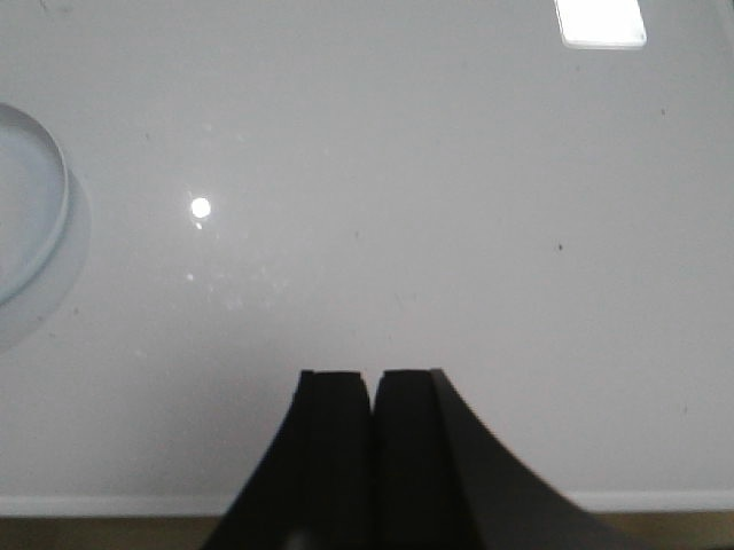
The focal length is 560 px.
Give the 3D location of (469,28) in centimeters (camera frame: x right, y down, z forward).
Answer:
(9.6, -21.2, 51.5)

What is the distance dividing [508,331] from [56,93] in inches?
15.92

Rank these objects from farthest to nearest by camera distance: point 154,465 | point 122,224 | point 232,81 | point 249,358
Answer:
point 232,81, point 122,224, point 249,358, point 154,465

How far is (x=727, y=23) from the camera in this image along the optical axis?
532 mm

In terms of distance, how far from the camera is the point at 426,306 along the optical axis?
396 millimetres

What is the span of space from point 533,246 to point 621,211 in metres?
0.078

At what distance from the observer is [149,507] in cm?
33.6

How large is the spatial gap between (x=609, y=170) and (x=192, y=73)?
1.157ft

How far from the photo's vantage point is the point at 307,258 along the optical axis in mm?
408

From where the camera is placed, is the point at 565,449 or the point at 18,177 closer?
the point at 565,449

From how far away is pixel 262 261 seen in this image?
40.7cm

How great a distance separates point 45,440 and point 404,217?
0.915 feet

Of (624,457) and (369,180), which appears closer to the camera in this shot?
(624,457)

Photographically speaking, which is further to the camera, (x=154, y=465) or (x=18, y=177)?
(x=18, y=177)

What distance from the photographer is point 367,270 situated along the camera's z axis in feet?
1.333

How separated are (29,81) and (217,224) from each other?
21.3cm

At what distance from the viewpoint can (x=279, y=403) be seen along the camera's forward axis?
36.4cm

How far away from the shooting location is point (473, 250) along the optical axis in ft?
1.368

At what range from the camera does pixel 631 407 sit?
0.371 metres

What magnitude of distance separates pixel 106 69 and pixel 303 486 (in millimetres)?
490

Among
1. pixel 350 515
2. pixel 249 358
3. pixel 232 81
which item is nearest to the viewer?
pixel 350 515

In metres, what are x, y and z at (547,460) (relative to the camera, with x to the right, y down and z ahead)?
(0.115, 0.124, 0.355)

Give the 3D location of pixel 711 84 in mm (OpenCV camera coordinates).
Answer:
(304, -155, 497)
